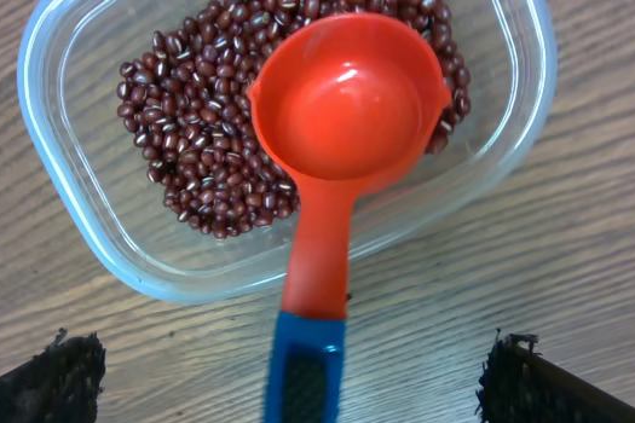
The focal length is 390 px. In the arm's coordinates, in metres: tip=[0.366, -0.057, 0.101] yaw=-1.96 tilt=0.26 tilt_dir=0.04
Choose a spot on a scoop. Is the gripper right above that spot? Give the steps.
Scoop: at (351, 97)
Going straight down, the gripper lands at: (306, 317)
Error right in the picture ≈ 0.012 m
Error up in the picture ≈ 0.069 m
Picture right, in the arm's axes = (cos(yaw), sin(yaw)) = (cos(-1.96), sin(-1.96)) = (-0.379, -0.925)
Picture up, in the arm's axes = (-sin(yaw), cos(yaw)) = (0.925, -0.379)
Move = error right * picture right + error up * picture up = 0.012 * (-0.379, -0.925) + 0.069 * (0.925, -0.379) = (0.059, -0.037) m
New position = tip + move = (0.366, -0.057) + (0.059, -0.037) = (0.425, -0.094) m
Length of the move = sqrt(0.059^2 + (-0.037)^2) = 0.070 m
Lined up (within 0.02 m)? 0.070 >= 0.02, so no
